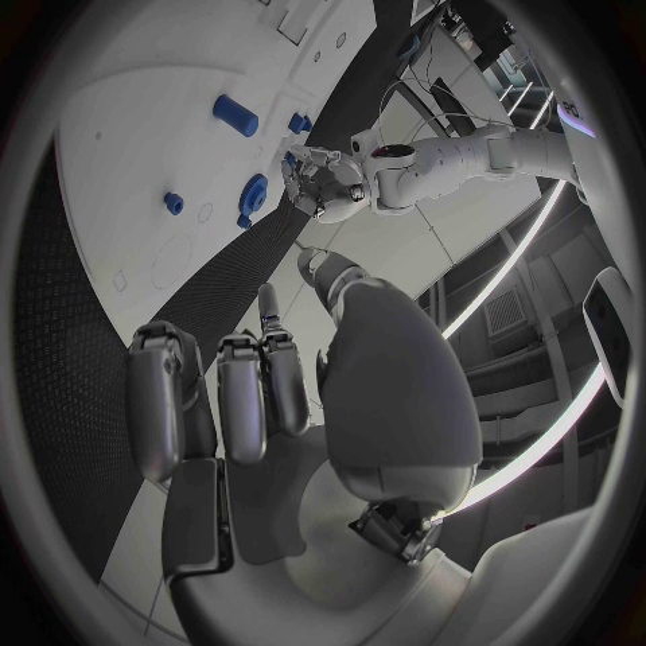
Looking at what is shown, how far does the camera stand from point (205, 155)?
5.16 inches

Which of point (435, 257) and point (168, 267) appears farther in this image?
point (435, 257)

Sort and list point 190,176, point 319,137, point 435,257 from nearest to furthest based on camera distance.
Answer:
point 190,176
point 319,137
point 435,257

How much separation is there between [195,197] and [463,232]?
5.545ft

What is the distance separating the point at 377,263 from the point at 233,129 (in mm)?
1438

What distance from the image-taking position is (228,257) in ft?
1.221

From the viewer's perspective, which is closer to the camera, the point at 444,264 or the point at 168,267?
the point at 168,267

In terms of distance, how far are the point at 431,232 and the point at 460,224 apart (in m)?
0.259

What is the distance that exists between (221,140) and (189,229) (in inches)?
3.72

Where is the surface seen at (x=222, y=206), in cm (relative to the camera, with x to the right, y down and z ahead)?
(-13.6, -13.3, 22.1)

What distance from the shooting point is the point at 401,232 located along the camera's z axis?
131.9 cm

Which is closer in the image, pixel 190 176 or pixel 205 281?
pixel 190 176

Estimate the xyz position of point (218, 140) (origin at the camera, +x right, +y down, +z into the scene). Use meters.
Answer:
(-0.100, -0.148, 0.133)

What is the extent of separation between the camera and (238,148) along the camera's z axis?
0.550 ft

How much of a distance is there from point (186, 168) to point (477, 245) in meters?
1.736

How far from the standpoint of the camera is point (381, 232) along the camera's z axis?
52.95 inches

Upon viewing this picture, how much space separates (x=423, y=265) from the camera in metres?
1.380

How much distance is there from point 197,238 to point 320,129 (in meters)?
0.348

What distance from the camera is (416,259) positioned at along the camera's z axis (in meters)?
1.371

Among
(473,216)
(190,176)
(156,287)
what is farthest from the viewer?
(473,216)

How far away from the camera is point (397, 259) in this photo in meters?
1.394

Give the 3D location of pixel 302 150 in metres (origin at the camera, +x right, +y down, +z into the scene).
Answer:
(-0.025, -0.229, 0.251)

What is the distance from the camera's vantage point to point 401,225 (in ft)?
4.267
